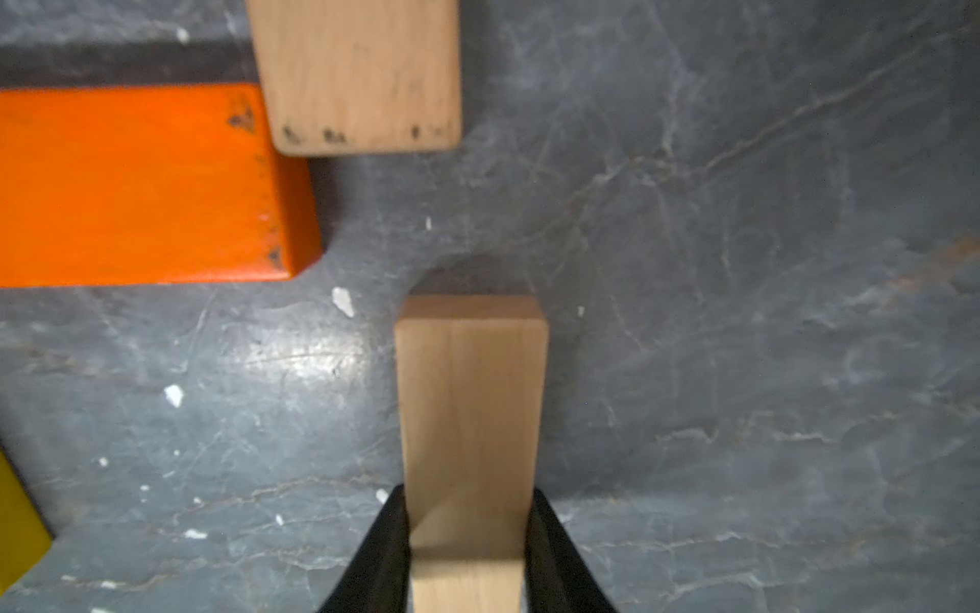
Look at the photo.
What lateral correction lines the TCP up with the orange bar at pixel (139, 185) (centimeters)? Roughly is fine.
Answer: 6 centimeters left.
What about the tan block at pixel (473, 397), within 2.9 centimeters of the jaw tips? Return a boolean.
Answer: False
